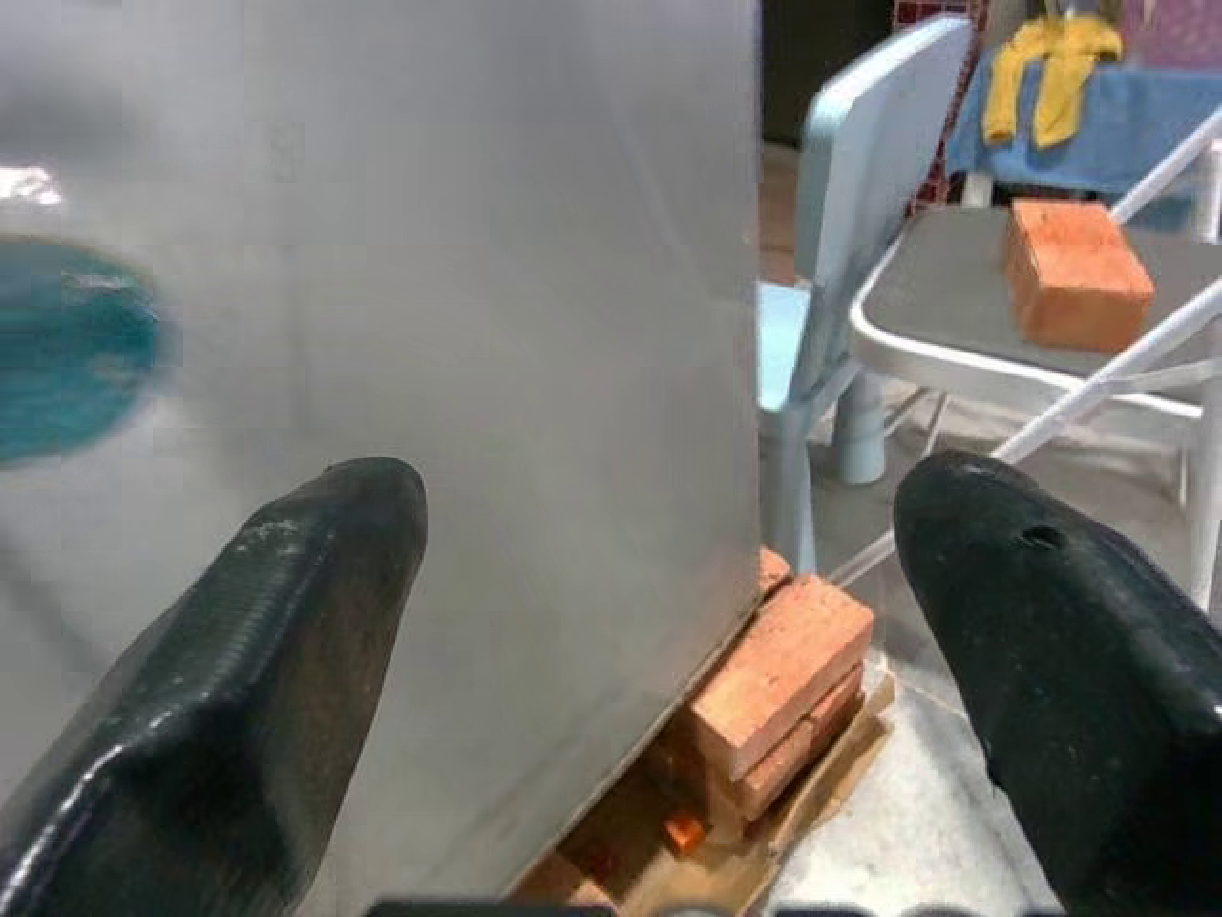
Give an estimate of the overall length of the orange brick at (804,640). Give it in mm. Reply in plain English.
=> Best guess, 219 millimetres.
What does the orange brick at (804,640) measure across (mm)? Reply in plain English.
=> Maybe 89 millimetres.
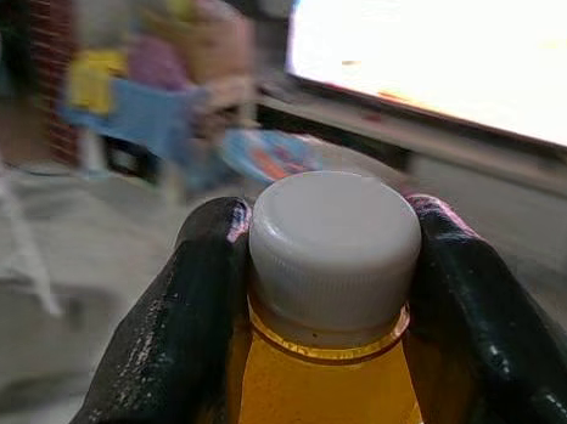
What does the white cap measure across (mm)? Reply in plain English.
=> Maybe 26 millimetres.
